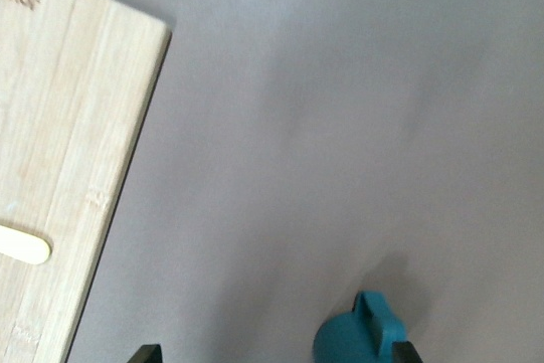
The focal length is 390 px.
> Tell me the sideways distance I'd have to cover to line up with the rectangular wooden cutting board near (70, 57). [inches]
6.1 in left
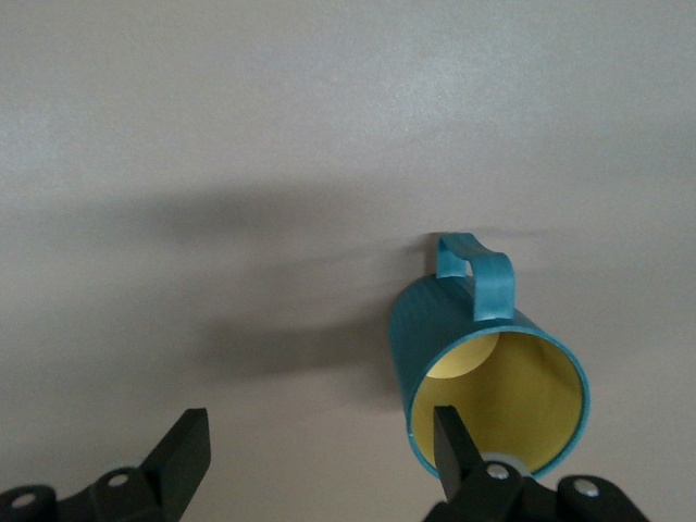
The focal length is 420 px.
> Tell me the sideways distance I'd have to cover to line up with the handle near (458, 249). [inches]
2.6 in right
